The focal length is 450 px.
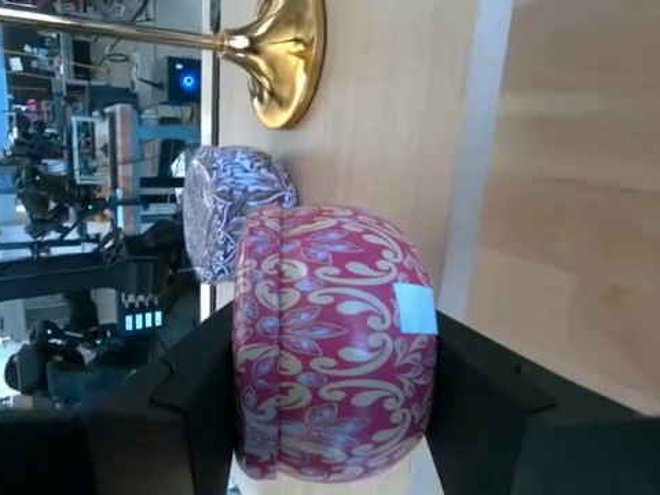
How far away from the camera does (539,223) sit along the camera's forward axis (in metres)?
0.263

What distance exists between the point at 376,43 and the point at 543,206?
161 millimetres

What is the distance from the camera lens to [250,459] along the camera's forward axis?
0.258 feet

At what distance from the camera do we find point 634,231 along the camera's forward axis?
0.734 feet

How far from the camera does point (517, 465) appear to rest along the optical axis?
0.064m

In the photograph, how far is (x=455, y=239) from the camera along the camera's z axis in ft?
0.415

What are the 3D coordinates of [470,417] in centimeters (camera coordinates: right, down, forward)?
(2.3, 2.8, 7.6)

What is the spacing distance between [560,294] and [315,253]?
216 mm

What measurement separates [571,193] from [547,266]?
1.65 inches

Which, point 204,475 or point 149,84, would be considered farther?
point 149,84

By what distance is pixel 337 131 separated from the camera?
16.7 cm

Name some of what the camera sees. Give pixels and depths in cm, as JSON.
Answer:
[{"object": "pink patterned cup", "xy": [332, 344], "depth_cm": 7.6}]

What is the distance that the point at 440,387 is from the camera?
0.086m

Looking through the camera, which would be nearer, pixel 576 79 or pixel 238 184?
pixel 238 184

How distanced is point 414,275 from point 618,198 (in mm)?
188

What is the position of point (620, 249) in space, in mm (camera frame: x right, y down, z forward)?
(140, 1, 229)

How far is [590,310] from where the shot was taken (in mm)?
243

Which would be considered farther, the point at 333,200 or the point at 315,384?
the point at 333,200
